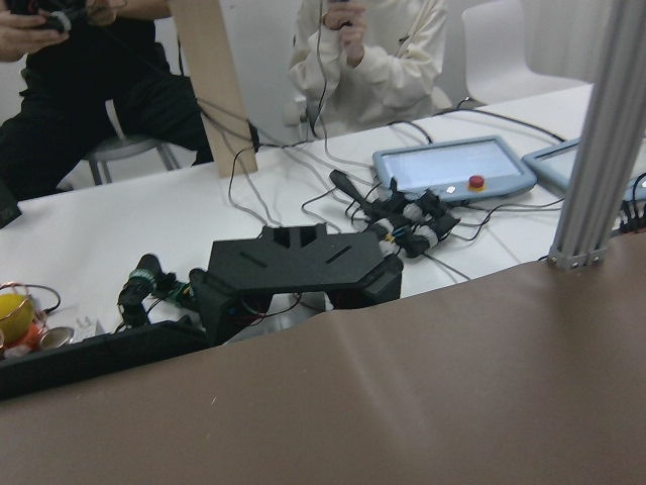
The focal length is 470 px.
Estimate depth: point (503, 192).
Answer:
80.4 cm
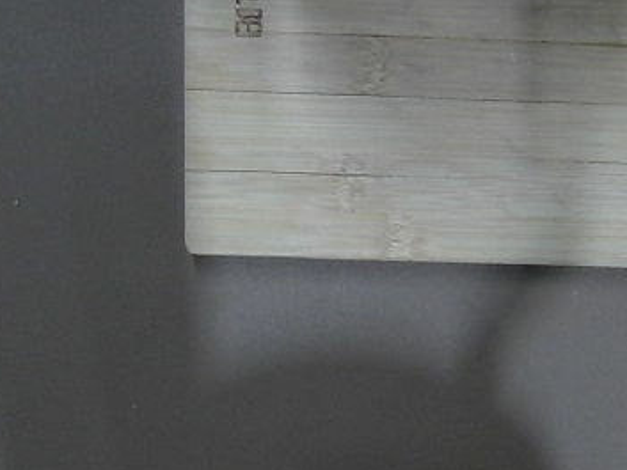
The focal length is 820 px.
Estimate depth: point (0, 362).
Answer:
34.9 cm
